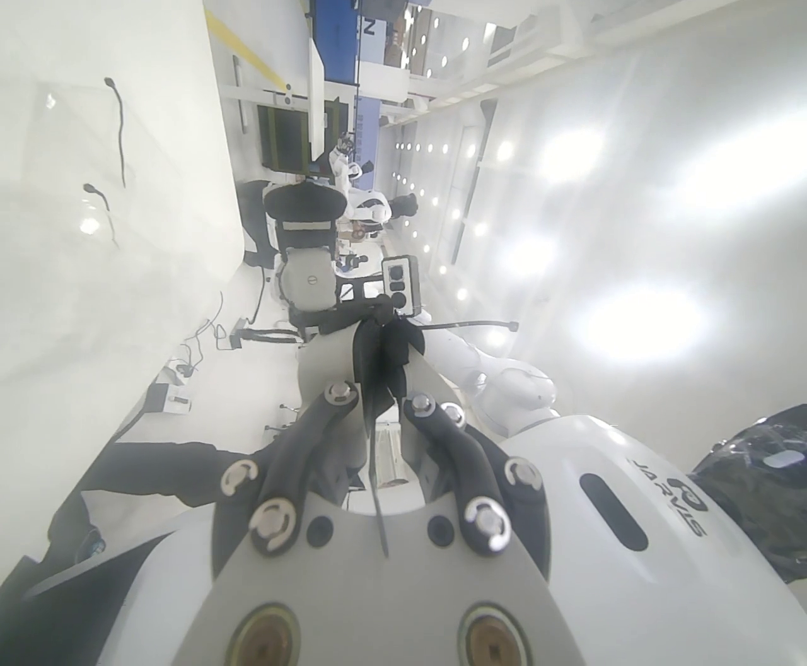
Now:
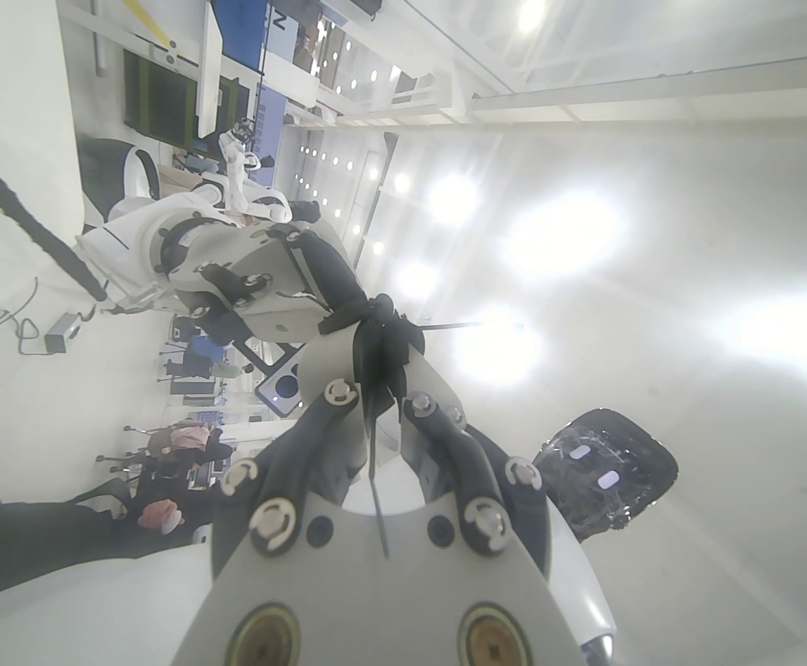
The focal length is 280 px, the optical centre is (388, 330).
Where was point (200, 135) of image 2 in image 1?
[313, 158]
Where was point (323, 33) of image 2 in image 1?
[410, 21]
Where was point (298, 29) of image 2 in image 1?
[386, 28]
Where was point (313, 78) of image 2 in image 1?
[404, 71]
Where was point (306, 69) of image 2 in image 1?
[396, 65]
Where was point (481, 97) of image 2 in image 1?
[605, 15]
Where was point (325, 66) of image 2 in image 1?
[414, 54]
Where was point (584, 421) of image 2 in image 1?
[792, 418]
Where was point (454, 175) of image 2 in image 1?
[571, 125]
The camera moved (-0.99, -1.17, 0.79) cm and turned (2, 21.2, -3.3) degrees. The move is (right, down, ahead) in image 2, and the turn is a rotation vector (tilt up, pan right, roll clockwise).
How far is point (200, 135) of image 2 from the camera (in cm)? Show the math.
Match in image 1: (313, 158)
Lens distortion: small
With the camera's turn undone = (313, 158) rotated by (-2, -21.2, 3.3) degrees = (199, 133)
Parallax in y = 133 - 135 = -2 px, too small to triangulate
Estimated depth ≈ 175.4 cm
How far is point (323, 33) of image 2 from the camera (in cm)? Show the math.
Match in image 1: (410, 21)
Lens distortion: small
With the camera's turn undone = (410, 21) rotated by (-2, -21.2, 3.3) degrees = (323, 32)
Parallax in y = 32 - 33 = -1 px, too small to triangulate
Estimated depth ≈ 521.1 cm
